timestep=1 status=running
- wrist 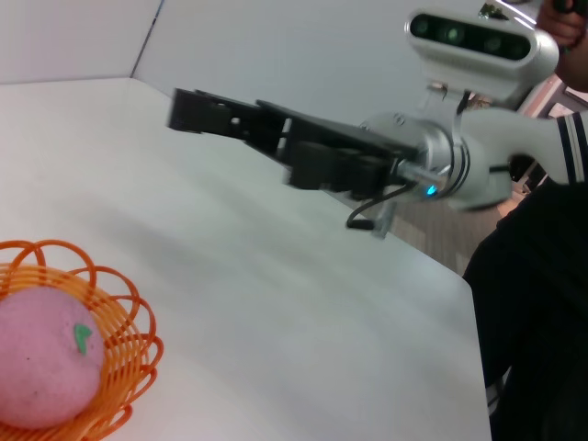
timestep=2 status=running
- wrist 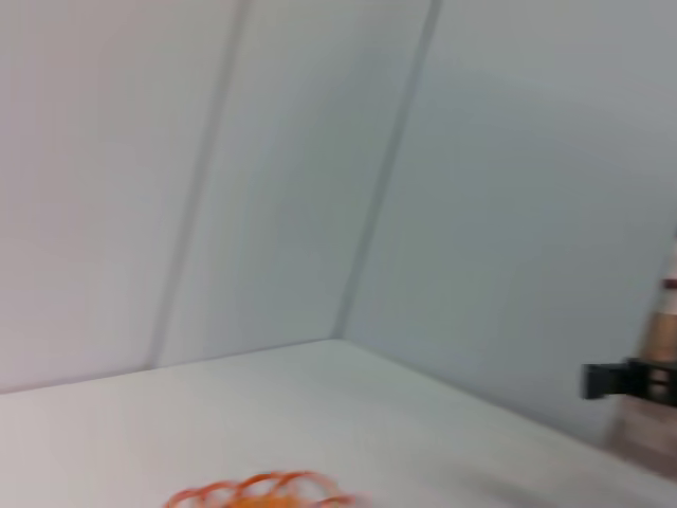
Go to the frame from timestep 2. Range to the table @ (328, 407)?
68.0 centimetres
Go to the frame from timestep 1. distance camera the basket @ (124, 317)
33.2 centimetres
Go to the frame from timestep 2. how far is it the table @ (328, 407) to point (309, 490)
18.5 centimetres
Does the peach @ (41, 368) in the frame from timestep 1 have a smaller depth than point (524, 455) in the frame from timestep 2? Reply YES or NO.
YES
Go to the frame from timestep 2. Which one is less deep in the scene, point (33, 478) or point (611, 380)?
point (33, 478)
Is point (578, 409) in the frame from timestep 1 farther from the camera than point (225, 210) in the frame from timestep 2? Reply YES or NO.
YES
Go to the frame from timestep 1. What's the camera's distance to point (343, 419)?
41.0 centimetres
